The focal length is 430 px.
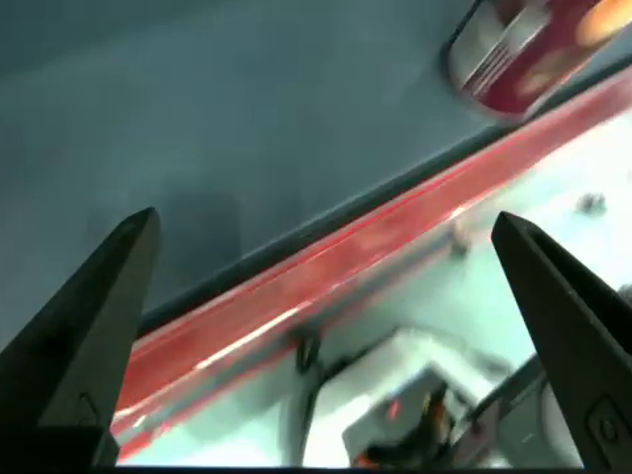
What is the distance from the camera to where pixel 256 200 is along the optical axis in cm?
20.6

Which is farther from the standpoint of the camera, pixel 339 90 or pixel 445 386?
pixel 445 386

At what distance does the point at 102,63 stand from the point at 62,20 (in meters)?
0.034

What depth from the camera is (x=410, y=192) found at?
22.7 centimetres

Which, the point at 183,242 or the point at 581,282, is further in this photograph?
the point at 183,242

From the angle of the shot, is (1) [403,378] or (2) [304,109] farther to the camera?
(1) [403,378]

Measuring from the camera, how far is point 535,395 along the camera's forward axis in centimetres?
35.8

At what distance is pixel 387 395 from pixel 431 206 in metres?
0.896

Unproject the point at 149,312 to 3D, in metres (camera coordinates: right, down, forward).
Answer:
(-0.070, 0.032, 0.179)

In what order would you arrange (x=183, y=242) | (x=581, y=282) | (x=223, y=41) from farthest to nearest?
(x=223, y=41)
(x=183, y=242)
(x=581, y=282)

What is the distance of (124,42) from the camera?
8.71 inches

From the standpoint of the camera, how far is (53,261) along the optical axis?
179mm

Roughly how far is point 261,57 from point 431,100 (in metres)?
0.097

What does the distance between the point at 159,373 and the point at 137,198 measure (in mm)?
79

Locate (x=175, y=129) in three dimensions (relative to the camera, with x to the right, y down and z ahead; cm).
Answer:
(-6.9, -5.3, 21.0)

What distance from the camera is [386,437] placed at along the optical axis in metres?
1.015

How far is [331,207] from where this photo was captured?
0.697 ft

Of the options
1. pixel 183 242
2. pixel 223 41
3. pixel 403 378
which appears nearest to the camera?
pixel 183 242

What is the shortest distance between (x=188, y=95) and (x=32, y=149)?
0.077m

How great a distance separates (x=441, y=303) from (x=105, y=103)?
1.132 meters

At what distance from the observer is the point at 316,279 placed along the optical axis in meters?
0.215

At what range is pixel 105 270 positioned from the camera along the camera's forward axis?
0.097 metres

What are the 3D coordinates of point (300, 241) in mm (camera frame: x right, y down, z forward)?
(-7, 2, 204)
